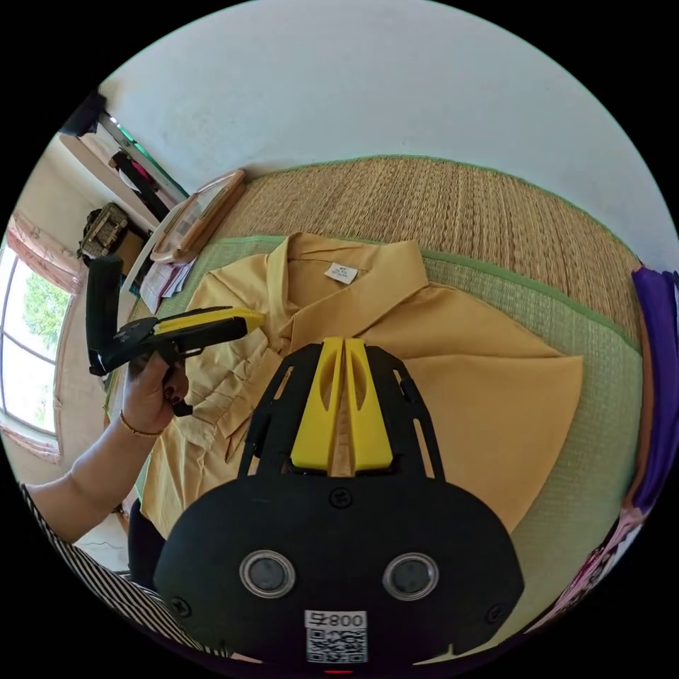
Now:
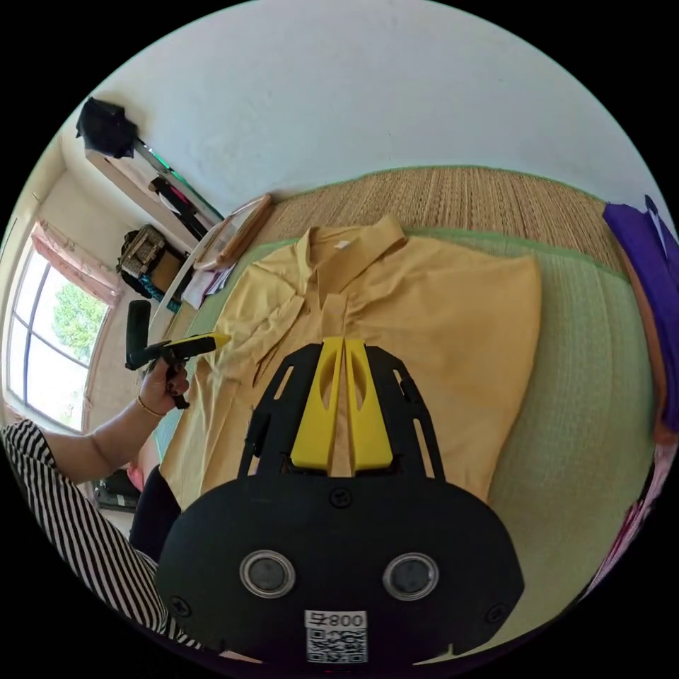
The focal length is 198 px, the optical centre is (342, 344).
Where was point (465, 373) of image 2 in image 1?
[491, 470]
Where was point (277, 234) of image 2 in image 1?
[249, 224]
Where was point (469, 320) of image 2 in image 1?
[507, 410]
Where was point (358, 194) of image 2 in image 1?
[360, 182]
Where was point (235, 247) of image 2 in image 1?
[196, 237]
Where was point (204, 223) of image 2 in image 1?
[165, 202]
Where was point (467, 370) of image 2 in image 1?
[493, 468]
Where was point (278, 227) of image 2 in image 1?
[250, 213]
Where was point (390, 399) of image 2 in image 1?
on the gripper
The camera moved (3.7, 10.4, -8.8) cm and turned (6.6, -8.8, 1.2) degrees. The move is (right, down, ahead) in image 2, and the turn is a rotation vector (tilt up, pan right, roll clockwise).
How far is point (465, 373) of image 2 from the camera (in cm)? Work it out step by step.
Same point in image 1: (491, 470)
Lens distortion: too large to triangulate
Depth by eye ≈ 18.8 cm
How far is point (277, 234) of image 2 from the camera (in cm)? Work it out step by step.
Same point in image 1: (249, 224)
Lens distortion: too large to triangulate
Depth by eye ≈ 53.7 cm
